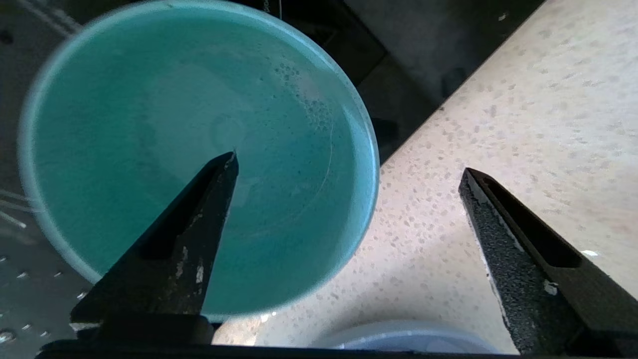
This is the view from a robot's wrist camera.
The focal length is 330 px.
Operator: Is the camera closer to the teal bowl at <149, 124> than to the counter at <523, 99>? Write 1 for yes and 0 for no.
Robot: 1
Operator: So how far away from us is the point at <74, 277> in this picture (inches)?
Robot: Maybe 7.2 inches.
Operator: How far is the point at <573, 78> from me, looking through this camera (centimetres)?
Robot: Maybe 18.7 centimetres.
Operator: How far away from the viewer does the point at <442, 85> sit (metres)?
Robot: Roughly 0.175 metres from the viewpoint.
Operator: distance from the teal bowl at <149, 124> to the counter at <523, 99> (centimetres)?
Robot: Somewhere around 19.9 centimetres.
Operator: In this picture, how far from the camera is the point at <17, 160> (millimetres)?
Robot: Approximately 156 millimetres.
